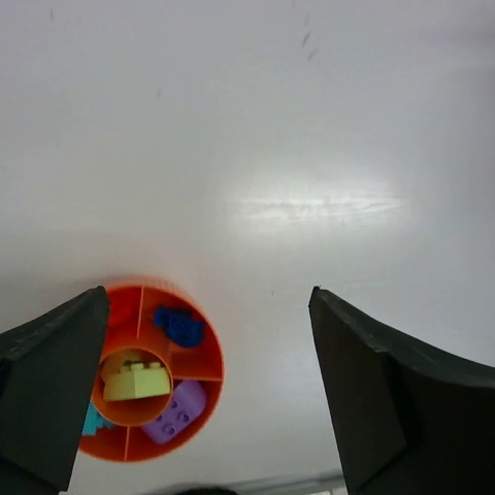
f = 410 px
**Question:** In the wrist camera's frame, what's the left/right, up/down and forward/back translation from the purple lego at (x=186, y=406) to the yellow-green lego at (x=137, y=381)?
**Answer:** 3.1 cm to the left, 3.7 cm up, 4.5 cm back

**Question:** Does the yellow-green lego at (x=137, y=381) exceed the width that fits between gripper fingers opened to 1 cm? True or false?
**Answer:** True

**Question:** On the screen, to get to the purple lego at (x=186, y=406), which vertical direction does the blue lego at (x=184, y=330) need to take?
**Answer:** Down

